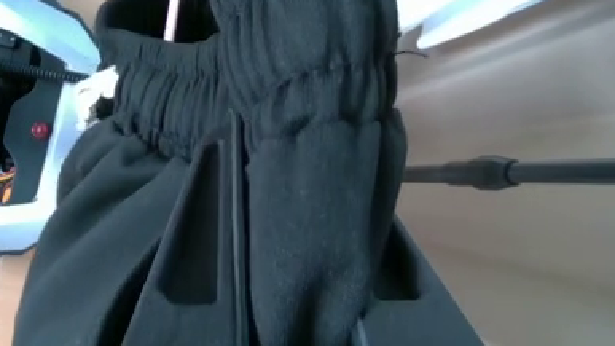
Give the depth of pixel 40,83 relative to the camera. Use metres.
0.924 metres.
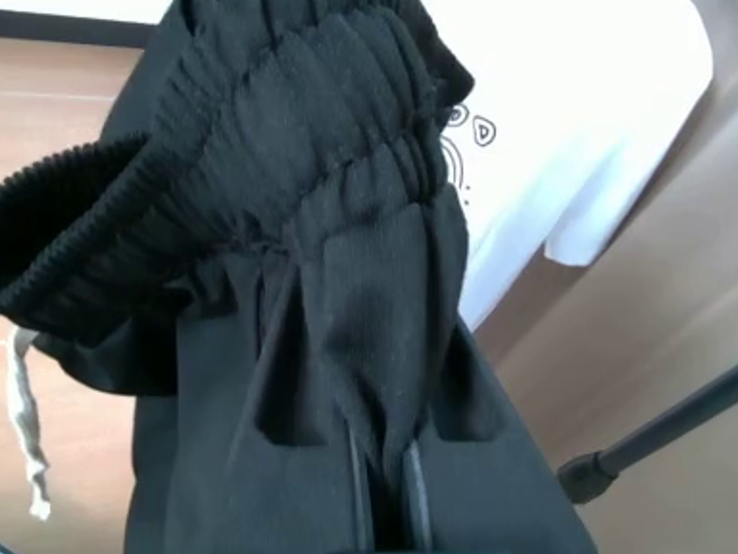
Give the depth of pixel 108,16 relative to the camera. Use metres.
1.807 metres.
